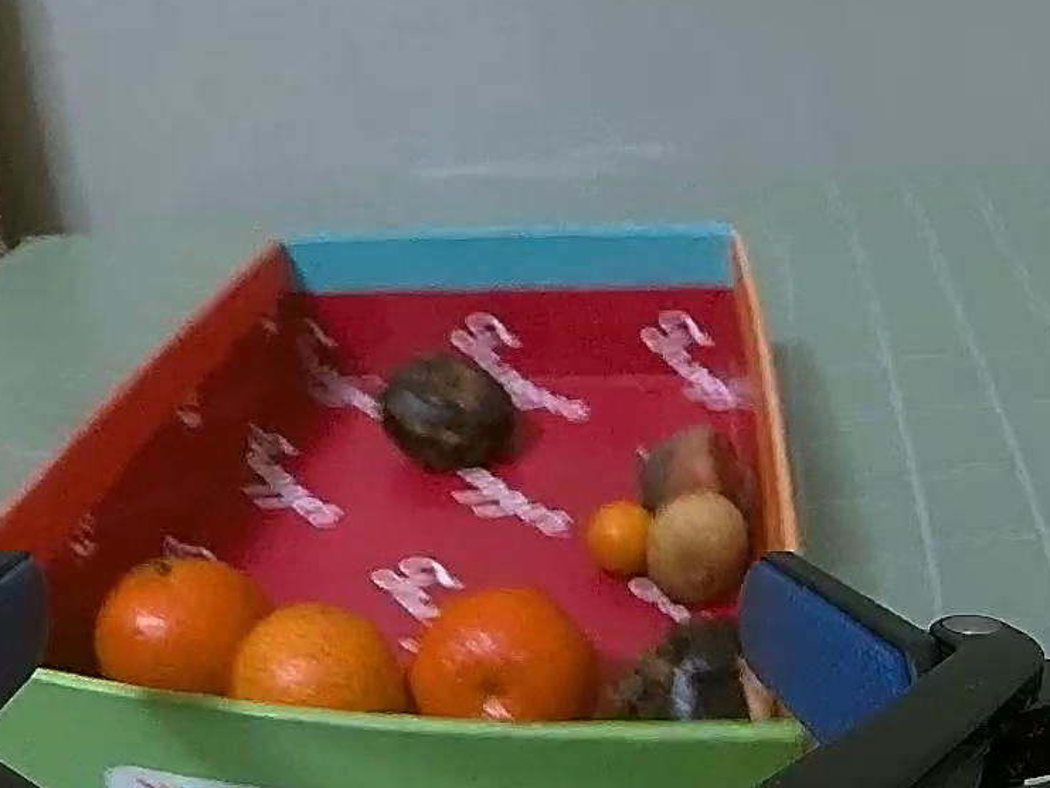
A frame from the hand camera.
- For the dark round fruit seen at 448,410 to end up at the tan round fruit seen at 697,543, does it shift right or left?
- right
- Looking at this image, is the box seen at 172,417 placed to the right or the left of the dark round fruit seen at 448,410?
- left
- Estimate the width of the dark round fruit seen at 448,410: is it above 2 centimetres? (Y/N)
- Y
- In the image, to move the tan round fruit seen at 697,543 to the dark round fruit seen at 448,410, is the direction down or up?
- up
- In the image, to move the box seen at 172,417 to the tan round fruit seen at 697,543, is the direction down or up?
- down
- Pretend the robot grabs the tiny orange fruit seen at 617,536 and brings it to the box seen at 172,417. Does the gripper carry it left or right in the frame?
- left
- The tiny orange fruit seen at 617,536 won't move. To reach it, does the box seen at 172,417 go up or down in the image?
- down
